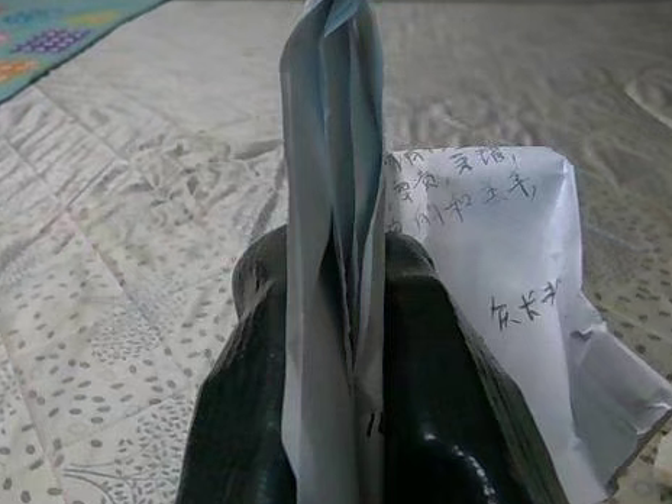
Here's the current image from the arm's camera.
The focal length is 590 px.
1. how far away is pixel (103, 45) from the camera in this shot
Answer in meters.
1.086 m
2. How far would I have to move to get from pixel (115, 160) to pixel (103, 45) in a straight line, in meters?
0.530 m
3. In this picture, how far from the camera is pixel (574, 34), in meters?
1.117 m
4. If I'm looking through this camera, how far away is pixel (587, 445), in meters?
0.120 m
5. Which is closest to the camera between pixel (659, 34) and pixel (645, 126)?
pixel (645, 126)
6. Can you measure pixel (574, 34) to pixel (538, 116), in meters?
0.434 m
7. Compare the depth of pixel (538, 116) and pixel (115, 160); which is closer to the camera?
pixel (115, 160)
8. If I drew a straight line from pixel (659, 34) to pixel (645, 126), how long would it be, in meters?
0.455 m
